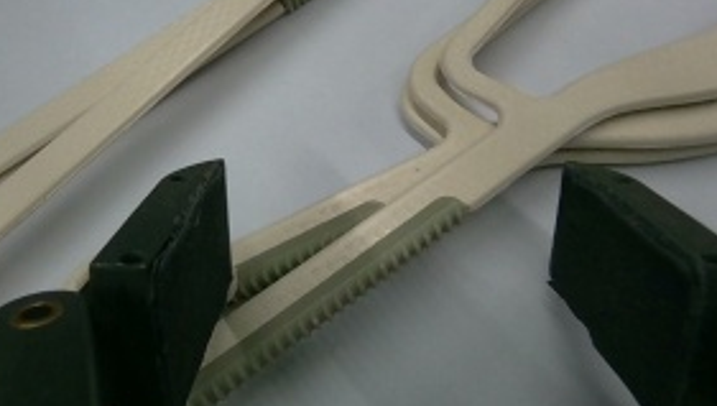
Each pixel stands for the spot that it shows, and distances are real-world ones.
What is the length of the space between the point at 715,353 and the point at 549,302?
44 millimetres

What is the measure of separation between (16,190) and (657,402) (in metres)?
0.139

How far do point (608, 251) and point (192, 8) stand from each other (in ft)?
0.444

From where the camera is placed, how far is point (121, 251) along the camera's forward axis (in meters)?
0.067

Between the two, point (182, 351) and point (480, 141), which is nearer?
point (182, 351)

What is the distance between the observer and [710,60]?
11.6 centimetres

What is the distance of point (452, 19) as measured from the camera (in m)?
0.145

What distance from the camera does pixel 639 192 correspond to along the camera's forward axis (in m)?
0.079

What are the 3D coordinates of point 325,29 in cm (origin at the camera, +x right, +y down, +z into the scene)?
(-0.9, -4.8, 15.0)

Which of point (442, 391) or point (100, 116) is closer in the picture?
point (442, 391)

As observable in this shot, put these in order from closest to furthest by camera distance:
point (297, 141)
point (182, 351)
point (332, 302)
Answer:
point (182, 351), point (332, 302), point (297, 141)

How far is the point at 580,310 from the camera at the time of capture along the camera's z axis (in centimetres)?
9.0

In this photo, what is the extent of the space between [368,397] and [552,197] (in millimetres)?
56

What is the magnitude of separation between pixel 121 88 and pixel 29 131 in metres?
0.027

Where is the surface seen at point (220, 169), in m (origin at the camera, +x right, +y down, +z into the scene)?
(-0.023, -0.006, 0.090)

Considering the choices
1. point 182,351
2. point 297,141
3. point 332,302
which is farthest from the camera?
point 297,141

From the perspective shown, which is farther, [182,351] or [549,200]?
[549,200]

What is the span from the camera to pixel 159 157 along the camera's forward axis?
0.458ft

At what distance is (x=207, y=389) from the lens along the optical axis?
86 mm

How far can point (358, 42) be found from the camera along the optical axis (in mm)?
146

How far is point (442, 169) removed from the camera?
11.4cm

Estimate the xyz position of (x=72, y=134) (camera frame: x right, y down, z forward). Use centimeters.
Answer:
(-7.3, -1.8, 13.8)

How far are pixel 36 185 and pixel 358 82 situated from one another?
0.273 ft
